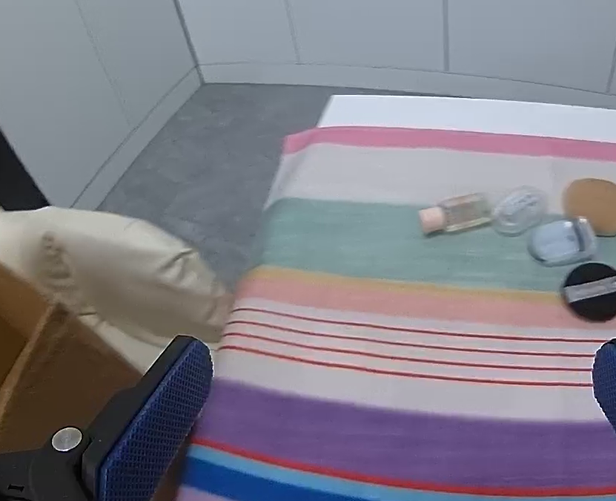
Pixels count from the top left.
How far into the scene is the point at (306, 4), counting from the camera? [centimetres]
About 118.7 cm

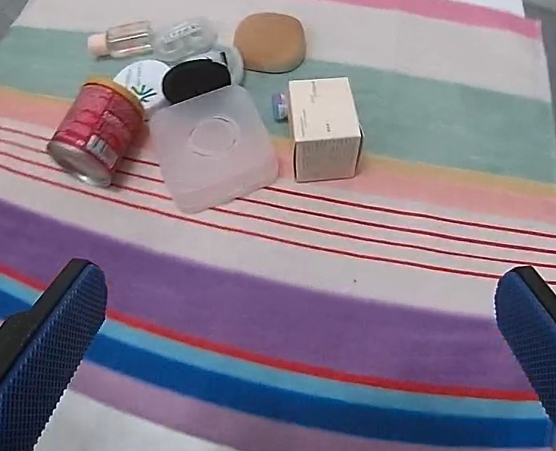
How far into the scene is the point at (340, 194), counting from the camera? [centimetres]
About 32.8 cm

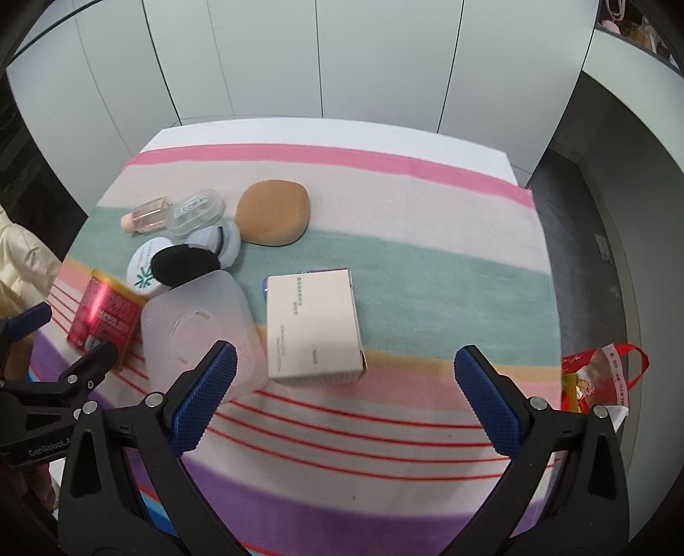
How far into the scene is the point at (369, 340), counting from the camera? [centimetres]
About 16.5 cm

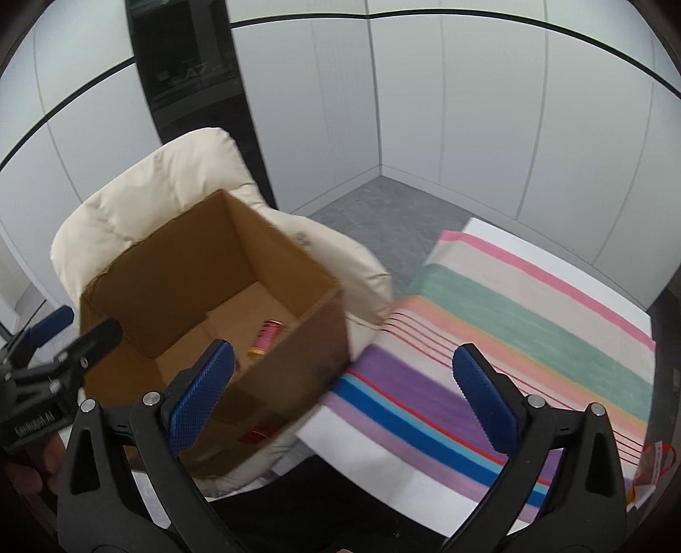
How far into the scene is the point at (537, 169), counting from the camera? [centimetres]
About 83.8 cm

